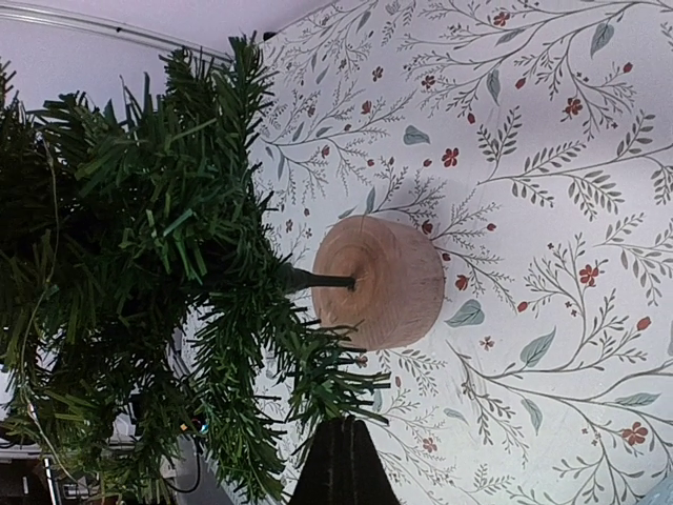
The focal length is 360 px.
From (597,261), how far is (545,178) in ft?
0.218

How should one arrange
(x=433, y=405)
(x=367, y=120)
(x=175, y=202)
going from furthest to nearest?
1. (x=367, y=120)
2. (x=433, y=405)
3. (x=175, y=202)

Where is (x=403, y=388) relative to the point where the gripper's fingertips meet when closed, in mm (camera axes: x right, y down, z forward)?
(54, 66, 196)

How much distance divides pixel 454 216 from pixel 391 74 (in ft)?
0.553

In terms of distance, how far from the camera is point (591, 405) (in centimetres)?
17.1

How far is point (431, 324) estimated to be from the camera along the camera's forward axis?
0.898 ft

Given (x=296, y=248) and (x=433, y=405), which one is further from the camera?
(x=296, y=248)

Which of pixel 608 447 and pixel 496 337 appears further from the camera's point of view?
pixel 496 337

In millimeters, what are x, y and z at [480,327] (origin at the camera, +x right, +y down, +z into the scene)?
(103, 56, 243)

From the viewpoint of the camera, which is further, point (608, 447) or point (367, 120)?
point (367, 120)

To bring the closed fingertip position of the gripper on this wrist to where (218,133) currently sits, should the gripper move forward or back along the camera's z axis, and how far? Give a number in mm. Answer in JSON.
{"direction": "forward", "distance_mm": 53}

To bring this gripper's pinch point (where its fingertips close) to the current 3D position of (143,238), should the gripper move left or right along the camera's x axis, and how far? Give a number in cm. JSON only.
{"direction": "left", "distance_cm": 7.8}

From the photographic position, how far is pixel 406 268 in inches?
9.70

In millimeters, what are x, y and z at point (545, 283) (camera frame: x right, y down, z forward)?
(136, 22, 208)

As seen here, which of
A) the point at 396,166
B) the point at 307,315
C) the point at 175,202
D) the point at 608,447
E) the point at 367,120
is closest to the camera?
the point at 175,202

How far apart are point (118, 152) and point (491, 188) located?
0.235 m

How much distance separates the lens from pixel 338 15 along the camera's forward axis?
41.6 cm

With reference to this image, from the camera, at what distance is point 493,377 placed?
22.9cm

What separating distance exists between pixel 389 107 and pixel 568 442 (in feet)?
1.057

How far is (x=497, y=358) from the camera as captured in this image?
22.9 cm

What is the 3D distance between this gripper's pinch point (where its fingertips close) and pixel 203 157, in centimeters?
11.4

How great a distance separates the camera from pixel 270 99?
53.1 centimetres

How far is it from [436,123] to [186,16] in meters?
0.575

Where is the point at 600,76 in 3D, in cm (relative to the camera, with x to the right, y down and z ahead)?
(17.8, -11.8, 17.7)

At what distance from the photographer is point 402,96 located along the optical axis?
31.9cm

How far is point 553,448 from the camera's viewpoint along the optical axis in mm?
184

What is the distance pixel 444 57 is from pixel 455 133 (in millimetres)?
79
